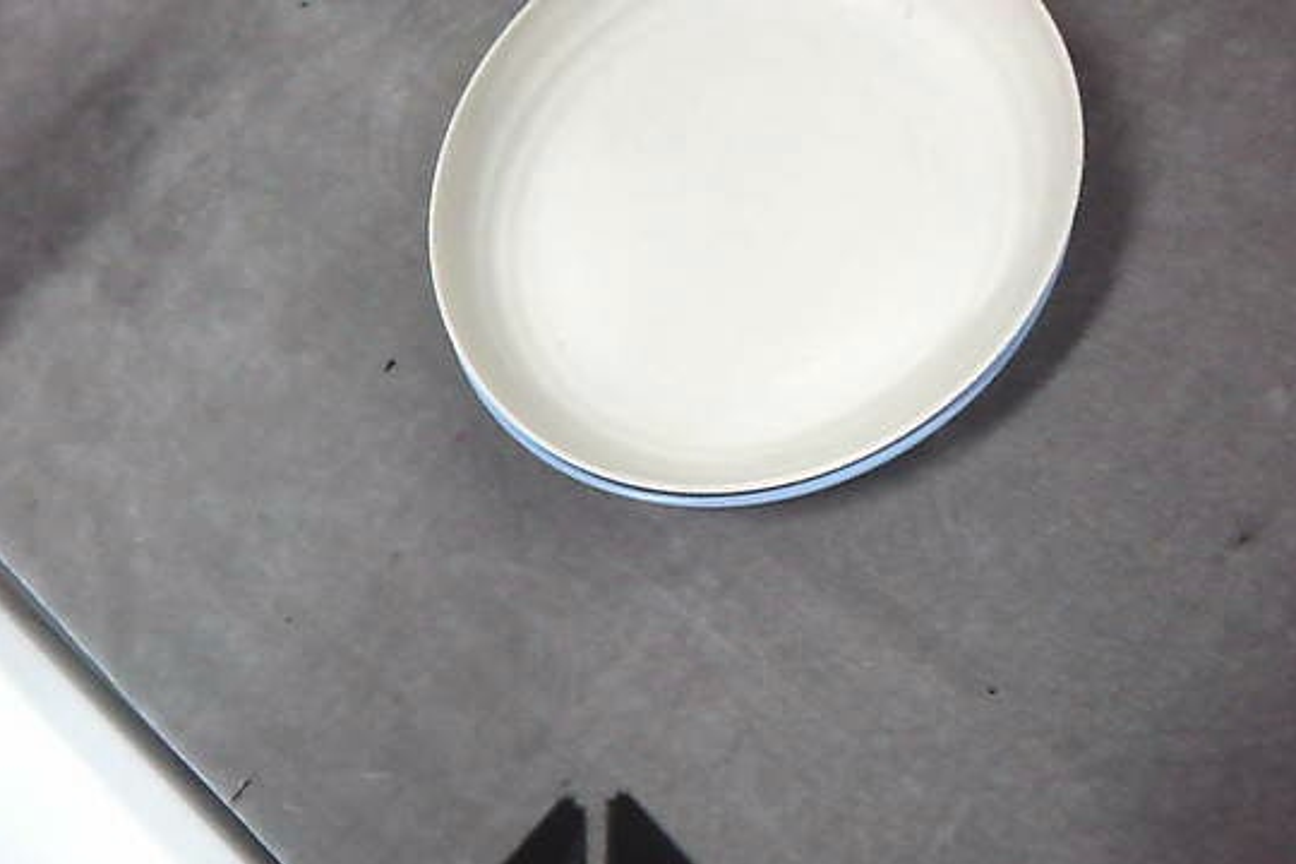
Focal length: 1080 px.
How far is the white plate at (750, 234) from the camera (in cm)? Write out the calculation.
True span ~ 19.7 cm
Opposite edges: (430, 252), (1062, 252)
Span in pixels = 1062 - 430 = 632 px
Distance = focal length * true span / span in pixels = 1080 * 19.7 / 632 = 33.7 cm
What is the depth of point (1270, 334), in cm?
30.6
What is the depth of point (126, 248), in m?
0.444
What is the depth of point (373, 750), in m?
0.354
